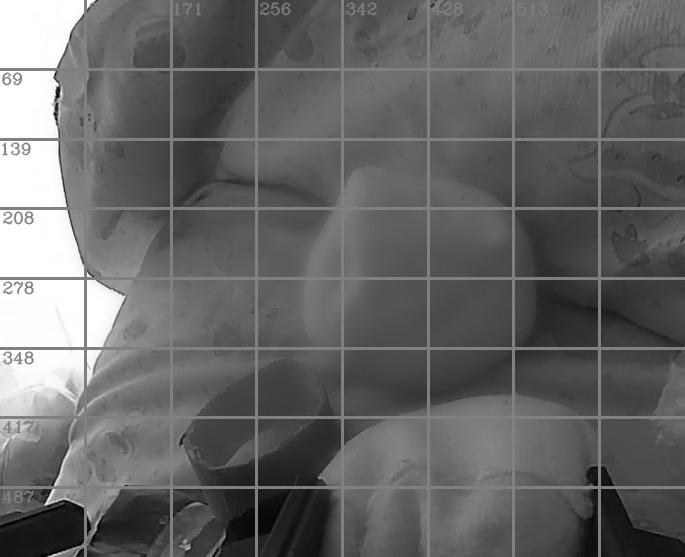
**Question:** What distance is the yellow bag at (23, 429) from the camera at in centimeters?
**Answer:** 98.4 cm.

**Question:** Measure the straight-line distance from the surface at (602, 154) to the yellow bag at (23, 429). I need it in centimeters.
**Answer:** 108.4 cm.

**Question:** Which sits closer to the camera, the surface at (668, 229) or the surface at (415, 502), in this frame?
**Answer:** The surface at (415, 502).

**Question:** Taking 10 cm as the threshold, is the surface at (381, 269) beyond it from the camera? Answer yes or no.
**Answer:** Yes.

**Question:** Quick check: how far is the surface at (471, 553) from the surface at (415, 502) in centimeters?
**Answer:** 1.4 cm.

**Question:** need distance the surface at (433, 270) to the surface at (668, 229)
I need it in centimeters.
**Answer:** 6.2 cm.

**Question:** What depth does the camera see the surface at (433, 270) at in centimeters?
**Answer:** 16.4 cm.

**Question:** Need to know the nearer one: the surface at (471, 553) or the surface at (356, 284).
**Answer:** The surface at (471, 553).

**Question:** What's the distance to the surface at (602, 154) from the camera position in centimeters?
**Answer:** 15.1 cm.

